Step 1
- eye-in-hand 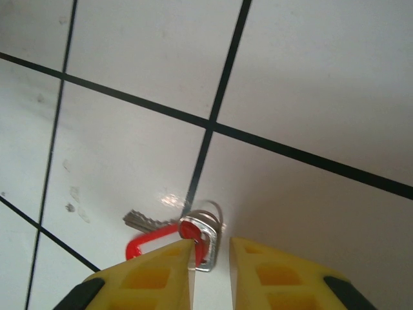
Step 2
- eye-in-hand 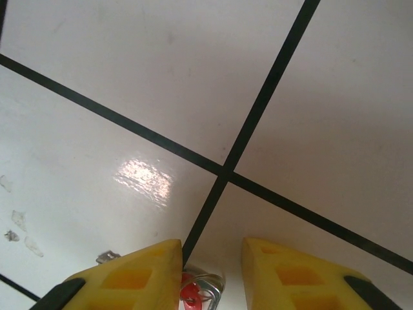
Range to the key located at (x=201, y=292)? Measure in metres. about 0.100 meters
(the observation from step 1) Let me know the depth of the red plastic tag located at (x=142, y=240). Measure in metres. about 0.127 meters
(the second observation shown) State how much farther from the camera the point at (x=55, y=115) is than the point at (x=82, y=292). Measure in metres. about 0.038 meters
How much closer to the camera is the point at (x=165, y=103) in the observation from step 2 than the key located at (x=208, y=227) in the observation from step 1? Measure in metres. 0.023 meters
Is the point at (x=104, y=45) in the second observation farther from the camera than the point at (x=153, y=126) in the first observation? no
